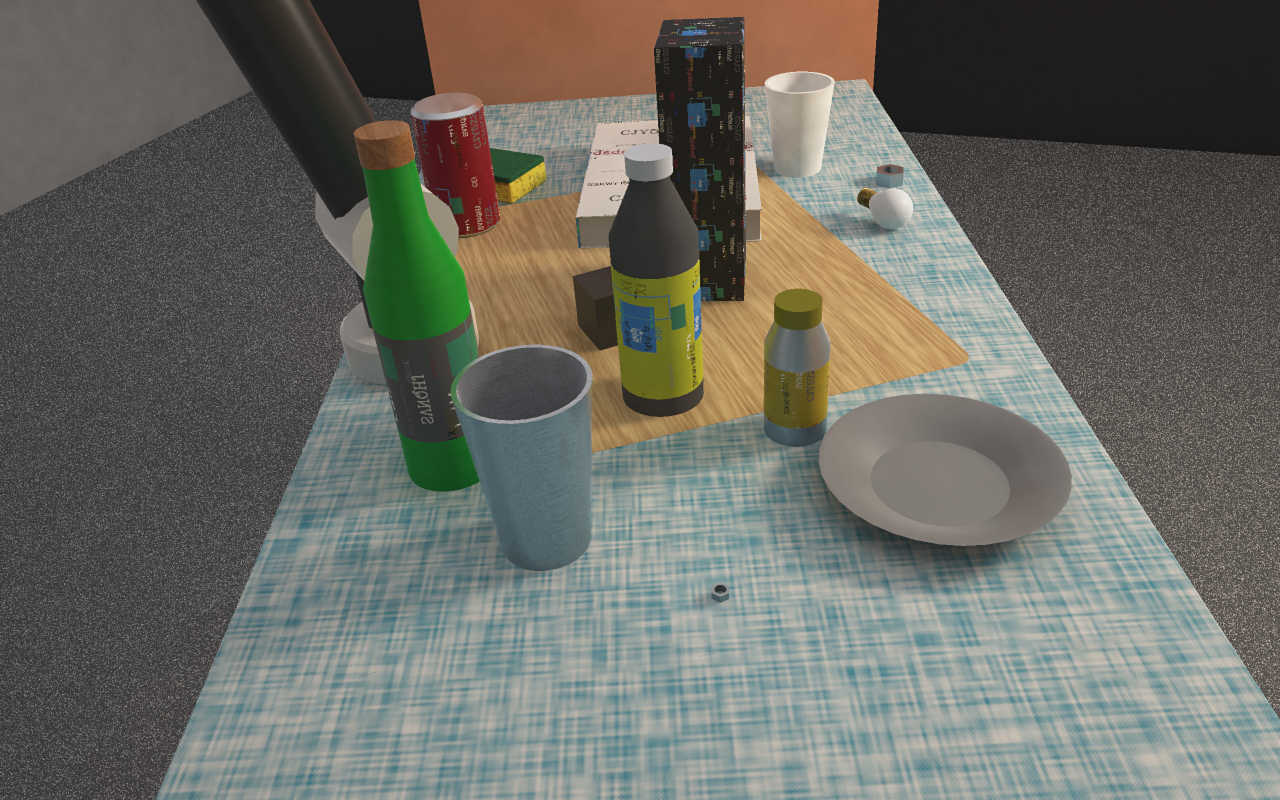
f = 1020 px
Of the two, the nut at 889,176 and the plate at 945,469, which one is farther back? Format: JSON
Answer: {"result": "nut"}
Of the two, the bottle at 796,370 and the cup at 532,452, which one is farther back? Format: JSON
Answer: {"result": "bottle"}
Of the two, the point at 1014,510 and the point at 1169,53, which one is farther back? Format: JSON
Answer: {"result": "point at 1169,53"}
Of the two, the point at 441,297 and the point at 116,89, which one is farther back? Format: JSON
Answer: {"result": "point at 116,89"}
Of the two, the point at 1269,88 and the point at 280,652, which one is farther back? Format: JSON
Answer: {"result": "point at 1269,88"}
Length of the straight line joining the nut at 889,176 and the plate at 945,469 (cm)? Format: JSON
Answer: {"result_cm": 45.1}
Please tell me the depth of the point at 1047,745 as seen from the camera. I need it in cm. Format: JSON
Answer: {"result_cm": 47.7}
